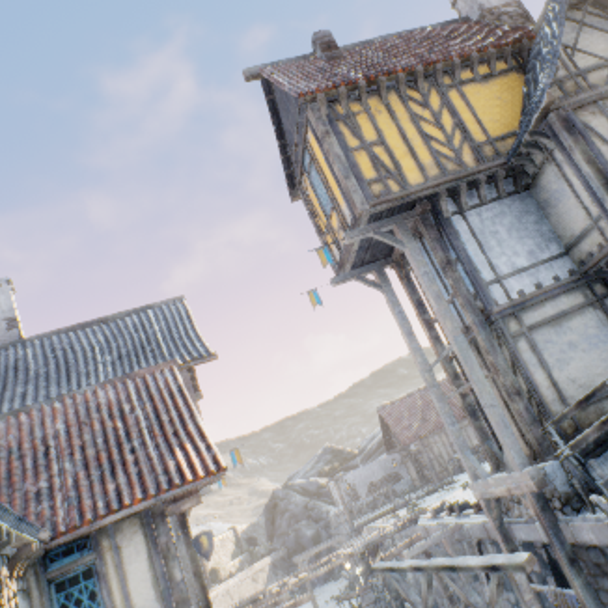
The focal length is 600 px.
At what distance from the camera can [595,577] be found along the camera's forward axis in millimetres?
11471

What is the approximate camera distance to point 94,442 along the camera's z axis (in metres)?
13.1

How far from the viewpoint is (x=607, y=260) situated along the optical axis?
12.0 metres

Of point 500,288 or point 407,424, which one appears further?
point 407,424

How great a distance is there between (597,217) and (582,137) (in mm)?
1672

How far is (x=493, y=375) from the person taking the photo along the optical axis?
13.7 metres

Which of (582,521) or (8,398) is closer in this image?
(582,521)

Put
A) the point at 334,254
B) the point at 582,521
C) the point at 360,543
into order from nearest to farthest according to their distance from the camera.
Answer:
the point at 582,521, the point at 334,254, the point at 360,543

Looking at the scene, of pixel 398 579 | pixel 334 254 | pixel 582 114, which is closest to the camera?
pixel 398 579

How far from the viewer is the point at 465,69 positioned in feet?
46.0

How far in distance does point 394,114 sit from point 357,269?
171 inches

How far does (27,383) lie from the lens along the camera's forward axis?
18273 millimetres

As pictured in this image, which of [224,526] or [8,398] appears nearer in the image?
[8,398]

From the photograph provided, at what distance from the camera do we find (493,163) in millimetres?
13113

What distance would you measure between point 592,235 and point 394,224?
424 centimetres

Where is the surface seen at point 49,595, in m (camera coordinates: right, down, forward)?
(-4.16, 4.70, 11.28)

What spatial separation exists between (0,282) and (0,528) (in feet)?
48.4

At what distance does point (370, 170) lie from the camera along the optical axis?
12882 millimetres

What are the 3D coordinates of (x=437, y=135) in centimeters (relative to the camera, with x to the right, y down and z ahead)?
(316, -401, 1332)

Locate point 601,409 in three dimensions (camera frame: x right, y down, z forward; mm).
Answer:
(6079, 2052, 12096)

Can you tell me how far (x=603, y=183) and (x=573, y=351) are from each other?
3602 millimetres

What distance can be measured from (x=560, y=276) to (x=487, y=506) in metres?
5.52

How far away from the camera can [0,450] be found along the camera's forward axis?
1312 centimetres
